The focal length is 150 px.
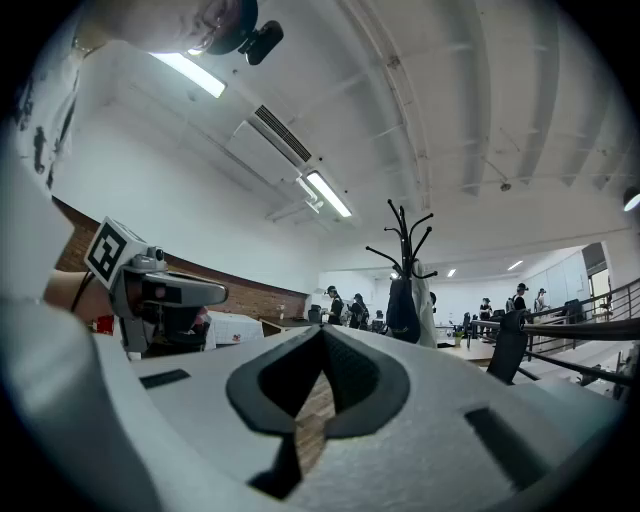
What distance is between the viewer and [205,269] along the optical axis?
2.243m

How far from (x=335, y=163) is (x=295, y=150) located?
0.997 meters

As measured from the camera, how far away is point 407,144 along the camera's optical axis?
180.3cm

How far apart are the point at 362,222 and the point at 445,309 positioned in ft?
16.551

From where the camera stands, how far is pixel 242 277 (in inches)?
106.45

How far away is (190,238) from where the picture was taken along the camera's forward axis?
80.72 inches

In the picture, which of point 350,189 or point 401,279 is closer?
point 401,279

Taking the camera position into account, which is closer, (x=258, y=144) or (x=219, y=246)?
(x=258, y=144)

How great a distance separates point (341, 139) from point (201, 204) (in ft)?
8.490

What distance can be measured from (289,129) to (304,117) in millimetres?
508

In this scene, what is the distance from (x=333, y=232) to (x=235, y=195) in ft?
8.856

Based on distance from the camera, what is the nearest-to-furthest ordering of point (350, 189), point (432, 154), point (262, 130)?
point (262, 130) → point (432, 154) → point (350, 189)

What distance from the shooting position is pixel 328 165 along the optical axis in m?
2.460

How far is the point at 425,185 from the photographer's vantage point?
2368 mm

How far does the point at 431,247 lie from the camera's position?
9.182 feet

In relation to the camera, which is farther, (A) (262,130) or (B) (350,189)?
(B) (350,189)

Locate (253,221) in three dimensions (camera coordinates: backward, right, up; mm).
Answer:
(-2975, -1408, 631)

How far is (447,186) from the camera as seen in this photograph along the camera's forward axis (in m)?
2.324

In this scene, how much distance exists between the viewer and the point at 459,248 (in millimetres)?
2463

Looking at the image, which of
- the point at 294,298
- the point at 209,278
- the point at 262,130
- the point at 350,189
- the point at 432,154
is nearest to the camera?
the point at 262,130

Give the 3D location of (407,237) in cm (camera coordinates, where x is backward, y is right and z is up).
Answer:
(-72.1, 45.2, 7.3)

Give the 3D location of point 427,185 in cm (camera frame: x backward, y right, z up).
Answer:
(-234.6, 200.1, 123.9)

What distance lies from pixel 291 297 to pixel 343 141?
3.395m
